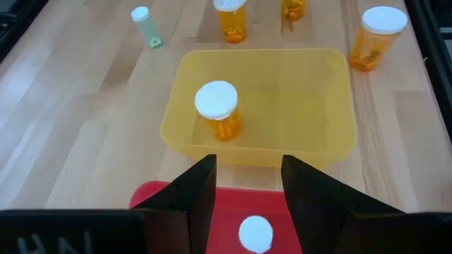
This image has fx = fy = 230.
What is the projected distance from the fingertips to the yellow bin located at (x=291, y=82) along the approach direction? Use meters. 0.205
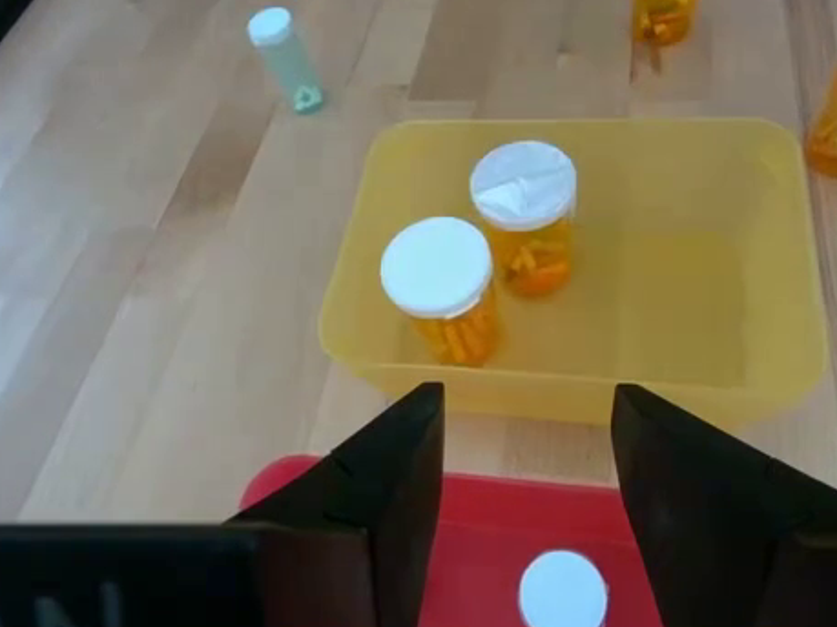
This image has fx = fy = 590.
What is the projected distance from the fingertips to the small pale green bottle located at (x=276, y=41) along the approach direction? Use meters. 0.286
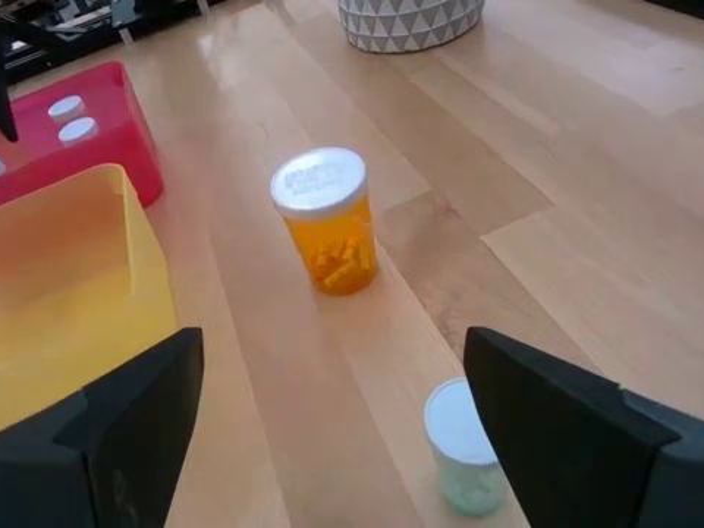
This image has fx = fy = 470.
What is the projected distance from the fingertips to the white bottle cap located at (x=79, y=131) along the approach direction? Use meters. 0.238
